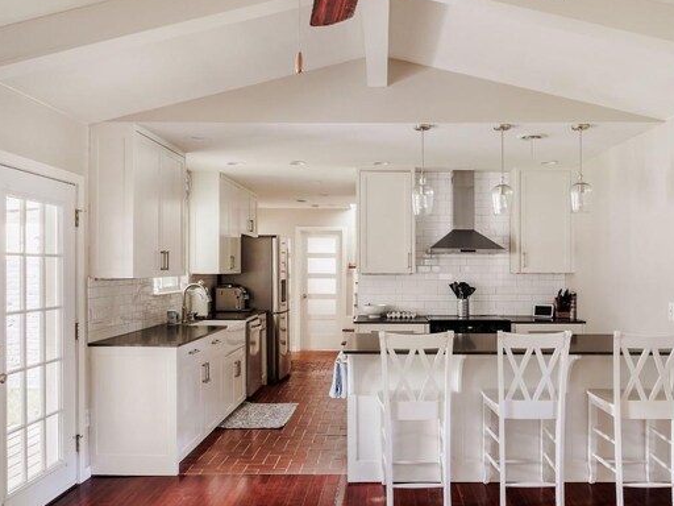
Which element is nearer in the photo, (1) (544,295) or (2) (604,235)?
(2) (604,235)

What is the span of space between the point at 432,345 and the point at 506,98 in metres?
1.84

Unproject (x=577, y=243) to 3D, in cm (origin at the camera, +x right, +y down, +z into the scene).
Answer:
(242, -10, 589)

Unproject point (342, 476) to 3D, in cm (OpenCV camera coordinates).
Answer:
(4, 153, 397)

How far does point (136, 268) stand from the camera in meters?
4.11

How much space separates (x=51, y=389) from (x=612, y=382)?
3.64 metres

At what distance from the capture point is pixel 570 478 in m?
3.90

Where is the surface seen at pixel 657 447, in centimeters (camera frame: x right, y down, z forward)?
(213, 129, 387)

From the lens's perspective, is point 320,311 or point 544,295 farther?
point 320,311

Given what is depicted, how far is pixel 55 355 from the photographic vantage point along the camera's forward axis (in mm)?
3637

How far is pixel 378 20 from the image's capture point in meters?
2.99

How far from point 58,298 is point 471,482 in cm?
295

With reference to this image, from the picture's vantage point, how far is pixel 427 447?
12.7ft

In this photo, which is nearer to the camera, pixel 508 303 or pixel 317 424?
pixel 317 424

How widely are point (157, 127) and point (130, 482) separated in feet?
8.08

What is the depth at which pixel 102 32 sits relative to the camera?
9.15ft

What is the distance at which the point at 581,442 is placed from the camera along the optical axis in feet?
12.8

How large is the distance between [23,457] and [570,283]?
5.13 m

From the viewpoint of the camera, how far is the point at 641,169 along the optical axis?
4.46 meters

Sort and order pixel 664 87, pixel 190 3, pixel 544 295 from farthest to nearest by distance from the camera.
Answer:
pixel 544 295, pixel 664 87, pixel 190 3

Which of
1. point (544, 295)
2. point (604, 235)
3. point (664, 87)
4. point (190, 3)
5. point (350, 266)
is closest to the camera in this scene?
point (190, 3)

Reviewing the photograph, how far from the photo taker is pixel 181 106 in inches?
160

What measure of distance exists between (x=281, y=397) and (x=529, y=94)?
13.2ft
